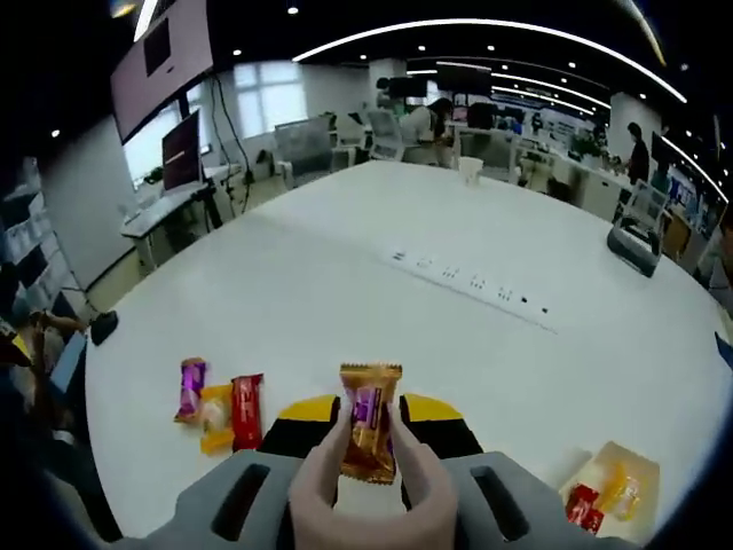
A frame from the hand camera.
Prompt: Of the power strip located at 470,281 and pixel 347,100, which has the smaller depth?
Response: power strip located at 470,281

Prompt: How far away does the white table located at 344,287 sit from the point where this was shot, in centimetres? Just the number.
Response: 32.9

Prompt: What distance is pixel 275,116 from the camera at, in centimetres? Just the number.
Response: 378.5

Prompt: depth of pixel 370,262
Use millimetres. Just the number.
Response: 367

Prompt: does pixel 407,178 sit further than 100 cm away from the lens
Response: No.

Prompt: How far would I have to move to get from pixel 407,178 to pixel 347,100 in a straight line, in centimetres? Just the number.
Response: 566.1

